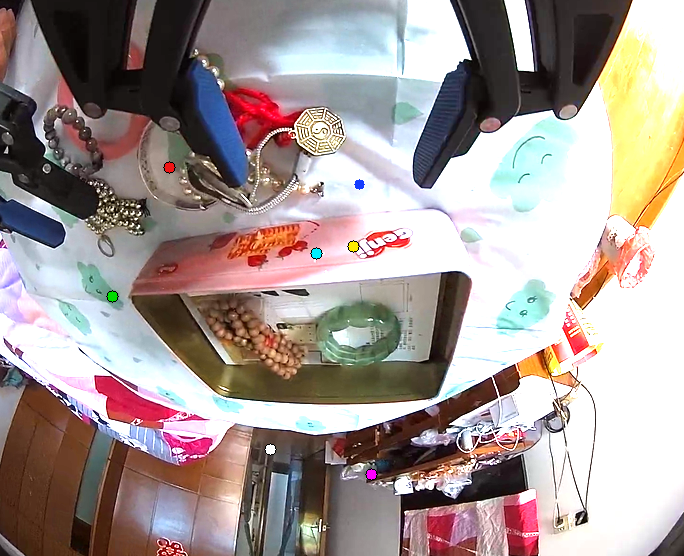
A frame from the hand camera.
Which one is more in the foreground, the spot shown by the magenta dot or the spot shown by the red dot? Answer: That's the spot shown by the red dot.
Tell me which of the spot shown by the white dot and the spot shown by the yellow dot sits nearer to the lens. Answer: The spot shown by the yellow dot is nearer.
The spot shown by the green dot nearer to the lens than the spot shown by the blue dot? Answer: No.
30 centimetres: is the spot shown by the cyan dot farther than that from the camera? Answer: No.
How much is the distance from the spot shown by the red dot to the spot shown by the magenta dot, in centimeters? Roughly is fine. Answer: Looks like 180 centimetres.
